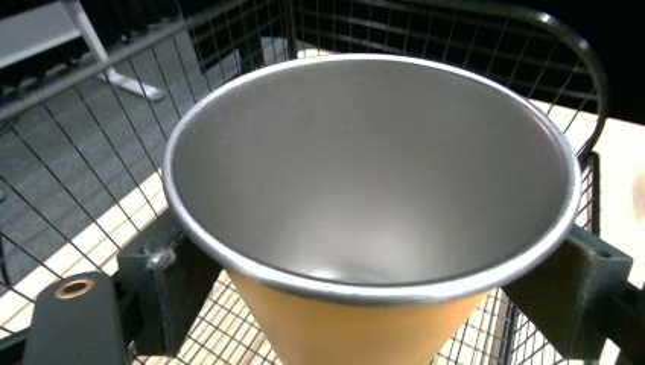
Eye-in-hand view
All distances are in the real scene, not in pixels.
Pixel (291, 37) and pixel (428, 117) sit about 18 cm from each other.
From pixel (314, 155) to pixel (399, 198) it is 3 cm.
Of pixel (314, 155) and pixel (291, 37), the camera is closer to pixel (314, 155).
